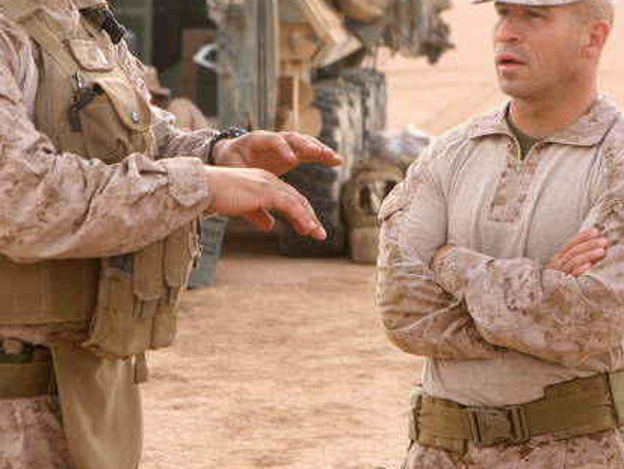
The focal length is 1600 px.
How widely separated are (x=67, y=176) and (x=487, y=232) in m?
0.99

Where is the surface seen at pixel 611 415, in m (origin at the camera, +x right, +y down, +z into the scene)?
(0.65, 0.40, 3.49)

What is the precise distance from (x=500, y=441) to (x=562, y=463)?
141 mm

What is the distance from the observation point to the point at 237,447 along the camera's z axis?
6771mm

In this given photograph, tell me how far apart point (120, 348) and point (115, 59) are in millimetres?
674

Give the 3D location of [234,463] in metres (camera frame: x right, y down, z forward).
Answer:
(-0.31, 0.92, 6.53)

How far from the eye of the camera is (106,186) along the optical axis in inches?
123

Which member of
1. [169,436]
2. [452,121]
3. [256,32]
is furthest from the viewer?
[452,121]

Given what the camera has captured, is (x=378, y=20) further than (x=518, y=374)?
Yes

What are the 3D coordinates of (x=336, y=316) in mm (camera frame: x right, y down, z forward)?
(142, 478, 9366)

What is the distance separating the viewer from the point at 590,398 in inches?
136

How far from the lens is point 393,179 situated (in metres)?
10.9

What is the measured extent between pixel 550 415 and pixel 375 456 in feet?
10.6

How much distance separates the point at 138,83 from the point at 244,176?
1.73 ft

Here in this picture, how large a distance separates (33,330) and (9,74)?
537mm

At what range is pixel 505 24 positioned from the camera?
140 inches

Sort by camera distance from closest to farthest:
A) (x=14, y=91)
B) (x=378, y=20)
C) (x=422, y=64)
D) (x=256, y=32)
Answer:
(x=14, y=91), (x=256, y=32), (x=378, y=20), (x=422, y=64)

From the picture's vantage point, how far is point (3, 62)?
3.18 meters

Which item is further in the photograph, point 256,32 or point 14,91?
point 256,32

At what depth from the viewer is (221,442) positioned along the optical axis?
22.4 feet

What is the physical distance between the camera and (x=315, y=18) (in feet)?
33.7

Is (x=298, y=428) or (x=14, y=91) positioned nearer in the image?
(x=14, y=91)

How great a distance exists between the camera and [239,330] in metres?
8.98
